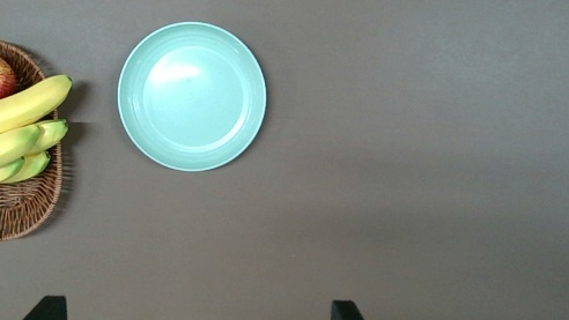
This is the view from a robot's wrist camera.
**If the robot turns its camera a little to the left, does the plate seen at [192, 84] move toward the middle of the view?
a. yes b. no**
a. yes

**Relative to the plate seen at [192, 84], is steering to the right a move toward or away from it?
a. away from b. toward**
a. away from

